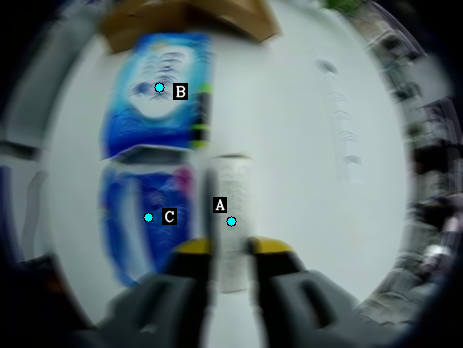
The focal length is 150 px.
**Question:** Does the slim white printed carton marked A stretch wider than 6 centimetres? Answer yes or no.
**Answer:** No

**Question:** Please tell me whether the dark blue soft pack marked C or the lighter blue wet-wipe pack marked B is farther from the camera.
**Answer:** The lighter blue wet-wipe pack

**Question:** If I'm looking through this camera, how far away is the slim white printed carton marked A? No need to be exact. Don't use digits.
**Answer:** Eleven centimetres

